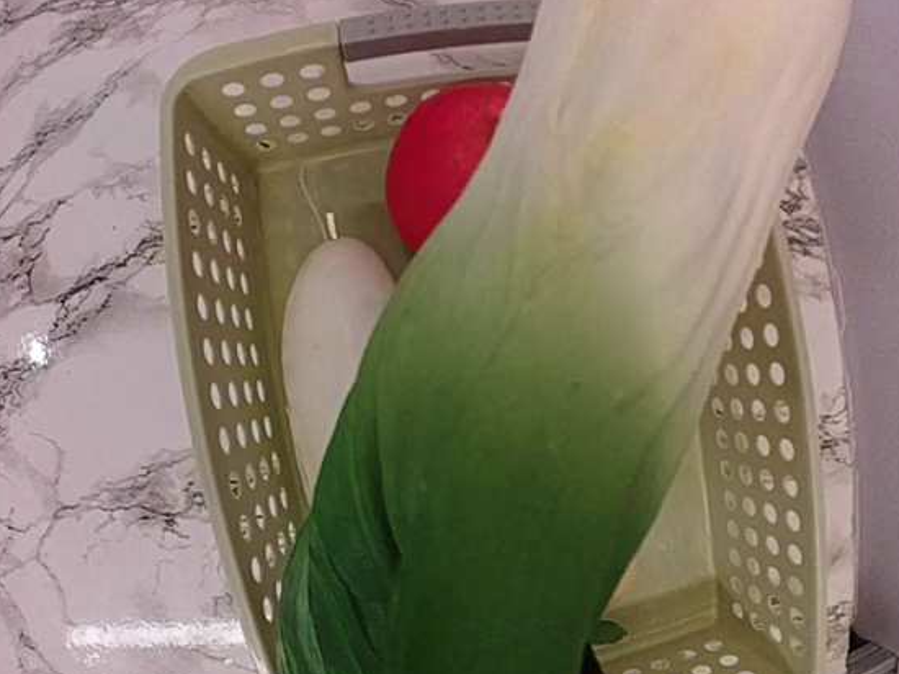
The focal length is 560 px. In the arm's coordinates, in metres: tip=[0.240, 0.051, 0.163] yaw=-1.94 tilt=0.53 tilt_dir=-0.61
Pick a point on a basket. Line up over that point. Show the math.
Basket: pixel (273, 144)
Spot straight below the gripper: (449, 485)
Gap right in the picture: about -0.079 m
Gap up in the picture: about 0.149 m
Picture right, in the arm's axes = (cos(yaw), sin(yaw)) = (cos(-1.94), sin(-1.94)) = (-0.361, -0.933)
Picture up, in the arm's axes = (-sin(yaw), cos(yaw)) = (0.933, -0.361)
Move = gap right * picture right + gap up * picture up = -0.079 * (-0.361, -0.933) + 0.149 * (0.933, -0.361) = (0.168, 0.020) m
Target = tip + move = (0.240, 0.051) + (0.168, 0.020) = (0.408, 0.071) m
Distance to move = sqrt(0.168^2 + 0.020^2) = 0.169 m
Already lined up (within 0.02 m)? 0.169 >= 0.02, so no
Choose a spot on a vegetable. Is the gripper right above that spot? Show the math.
Vegetable: pixel (344, 283)
Spot straight below the gripper: (449, 485)
Gap right in the picture: about -0.041 m
Gap up in the picture: about 0.082 m
Picture right, in the arm's axes = (cos(yaw), sin(yaw)) = (cos(-1.94), sin(-1.94)) = (-0.361, -0.933)
Picture up, in the arm's axes = (-sin(yaw), cos(yaw)) = (0.933, -0.361)
Move = gap right * picture right + gap up * picture up = -0.041 * (-0.361, -0.933) + 0.082 * (0.933, -0.361) = (0.091, 0.009) m
Target = tip + move = (0.240, 0.051) + (0.091, 0.009) = (0.331, 0.060) m
Distance to move = sqrt(0.091^2 + 0.009^2) = 0.091 m
Lined up (within 0.02 m)? 0.091 >= 0.02, so no
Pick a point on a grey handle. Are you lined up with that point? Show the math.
Grey handle: pixel (401, 30)
Spot straight below the gripper: (449, 485)
Gap right in the picture: about -0.024 m
Gap up in the picture: about 0.164 m
Picture right, in the arm's axes = (cos(yaw), sin(yaw)) = (cos(-1.94), sin(-1.94)) = (-0.361, -0.933)
Picture up, in the arm's axes = (-sin(yaw), cos(yaw)) = (0.933, -0.361)
Move = gap right * picture right + gap up * picture up = -0.024 * (-0.361, -0.933) + 0.164 * (0.933, -0.361) = (0.162, -0.037) m
Target = tip + move = (0.240, 0.051) + (0.162, -0.037) = (0.402, 0.014) m
Distance to move = sqrt(0.162^2 + (-0.037)^2) = 0.166 m
Lined up (within 0.02 m)? 0.166 >= 0.02, so no
